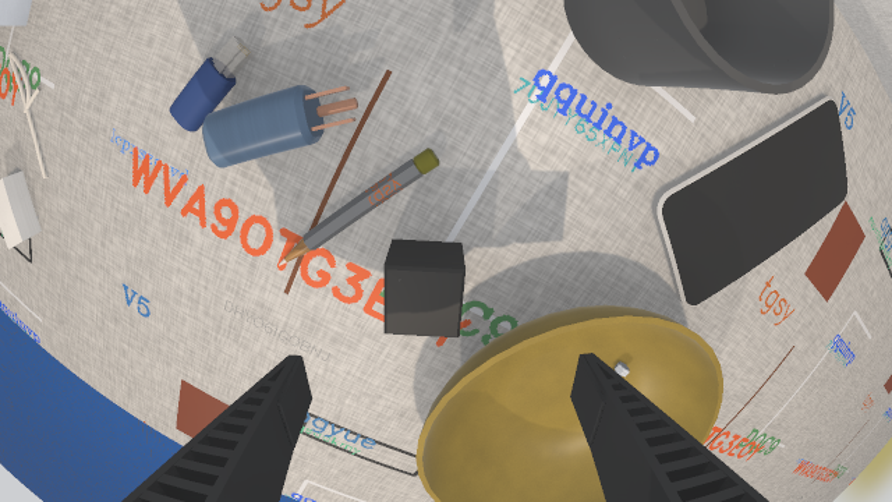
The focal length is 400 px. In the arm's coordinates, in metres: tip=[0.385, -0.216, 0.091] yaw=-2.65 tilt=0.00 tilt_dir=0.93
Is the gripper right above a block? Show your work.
Block: at (424, 287)
Spot straight below the gripper: (440, 281)
Offset right in the image ≈ -0.006 m
Offset up in the image ≈ -0.003 m
Image right, in the arm's axes = (cos(yaw), sin(yaw)) = (cos(-2.65), sin(-2.65)) = (-0.882, -0.472)
Image up, in the arm's axes = (-sin(yaw), cos(yaw)) = (0.472, -0.882)
Move = offset right × image right + offset up × image up = -0.006 × (-0.882, -0.472) + (-0.003) × (0.472, -0.882) = (0.004, 0.005) m
Goal = tip + move = (0.385, -0.216) + (0.004, 0.005) = (0.389, -0.211) m
Distance to move = √(0.004² + 0.005²) = 0.006 m
Lined up (within 0.02 m)? 0.006 < 0.02, so yes
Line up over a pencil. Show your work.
Pencil: at (365, 202)
Spot straight below the gripper: (440, 281)
Offset right in the image ≈ -0.032 m
Offset up in the image ≈ 0.025 m
Image right, in the arm's axes = (cos(yaw), sin(yaw)) = (cos(-2.65), sin(-2.65)) = (-0.882, -0.472)
Image up, in the arm's axes = (-sin(yaw), cos(yaw)) = (0.472, -0.882)
Move = offset right × image right + offset up × image up = -0.032 × (-0.882, -0.472) + 0.025 × (0.472, -0.882) = (0.040, -0.007) m
Goal = tip + move = (0.385, -0.216) + (0.040, -0.007) = (0.425, -0.223) m
Distance to move = √(0.040² + (-0.007)²) = 0.041 m
Lined up before moving (within 0.02 m)? 0.041 ≥ 0.02, so no
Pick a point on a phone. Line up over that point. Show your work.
Phone: at (751, 201)
Spot straight below the gripper: (440, 281)
Offset right in the image ≈ 0.165 m
Offset up in the image ≈ 0.031 m
Image right, in the arm's axes = (cos(yaw), sin(yaw)) = (cos(-2.65), sin(-2.65)) = (-0.882, -0.472)
Image up, in the arm's axes = (-sin(yaw), cos(yaw)) = (0.472, -0.882)
Move = offset right × image right + offset up × image up = 0.165 × (-0.882, -0.472) + 0.031 × (0.472, -0.882) = (-0.131, -0.105) m
Goal = tip + move = (0.385, -0.216) + (-0.131, -0.105) = (0.254, -0.321) m
Distance to move = √((-0.131)² + (-0.105)²) = 0.168 m
Lined up before moving (within 0.02 m)? 0.168 ≥ 0.02, so no
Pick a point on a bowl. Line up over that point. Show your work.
Bowl: at (533, 412)
Spot straight below the gripper: (440, 281)
Offset right in the image ≈ 0.054 m
Offset up in the image ≈ -0.102 m
Image right, in the arm's axes = (cos(yaw), sin(yaw)) = (cos(-2.65), sin(-2.65)) = (-0.882, -0.472)
Image up, in the arm's axes = (-sin(yaw), cos(yaw)) = (0.472, -0.882)
Move = offset right × image right + offset up × image up = 0.054 × (-0.882, -0.472) + (-0.102) × (0.472, -0.882) = (-0.096, 0.064) m
Goal = tip + move = (0.385, -0.216) + (-0.096, 0.064) = (0.289, -0.152) m
Distance to move = √((-0.096)² + 0.064²) = 0.115 m
Lined up before moving (within 0.02 m)? 0.115 ≥ 0.02, so no
